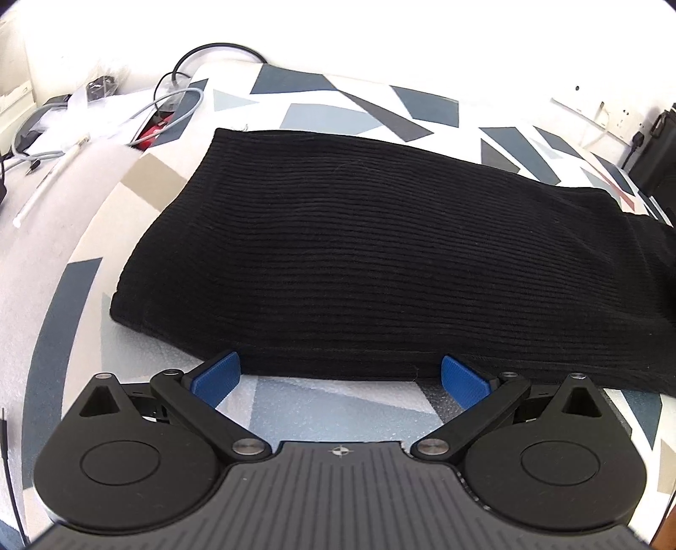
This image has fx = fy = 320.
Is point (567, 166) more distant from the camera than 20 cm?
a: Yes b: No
a

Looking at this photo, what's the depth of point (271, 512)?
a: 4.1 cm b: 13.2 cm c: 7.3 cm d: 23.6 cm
a

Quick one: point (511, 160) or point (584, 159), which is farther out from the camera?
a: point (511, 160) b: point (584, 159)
b

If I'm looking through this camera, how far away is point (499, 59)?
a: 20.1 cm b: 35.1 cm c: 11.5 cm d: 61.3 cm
b

